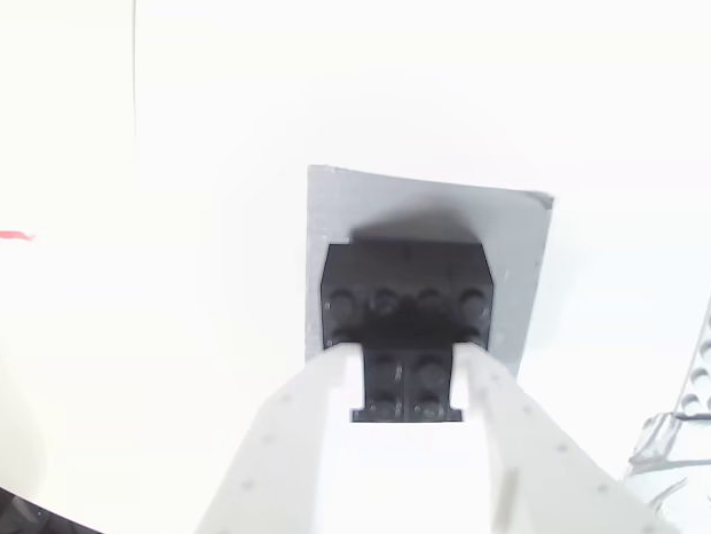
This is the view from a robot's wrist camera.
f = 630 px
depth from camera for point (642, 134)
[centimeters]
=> around 11.2 cm
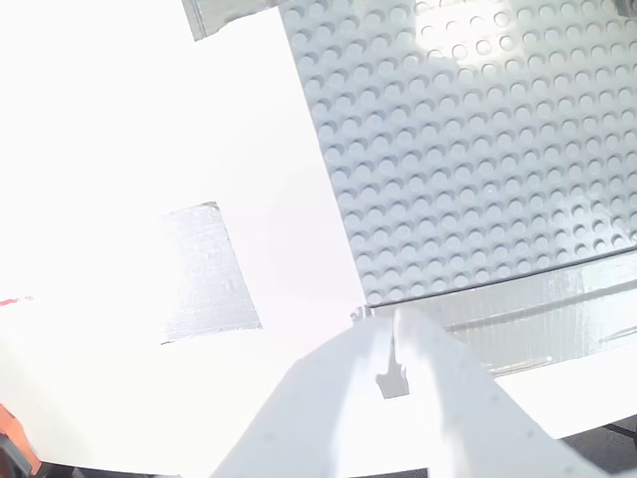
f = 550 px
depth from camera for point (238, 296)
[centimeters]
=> around 21.1 cm
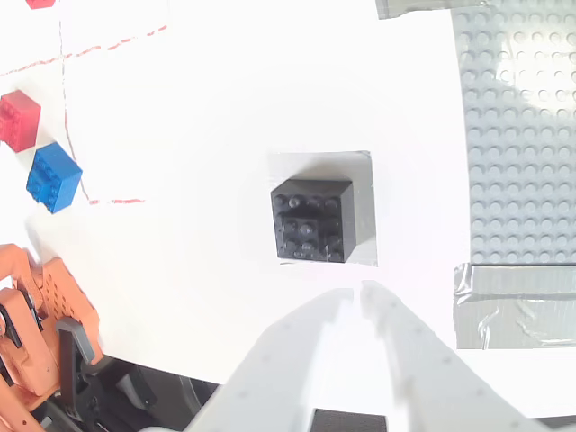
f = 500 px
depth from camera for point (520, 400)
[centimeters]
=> around 22.7 cm
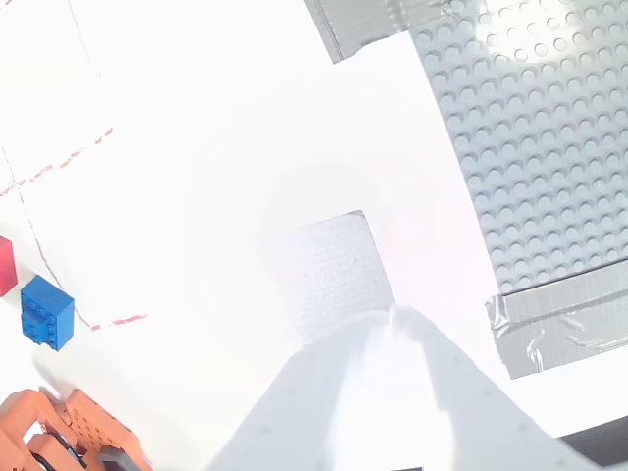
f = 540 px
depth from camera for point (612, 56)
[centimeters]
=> around 16.8 cm
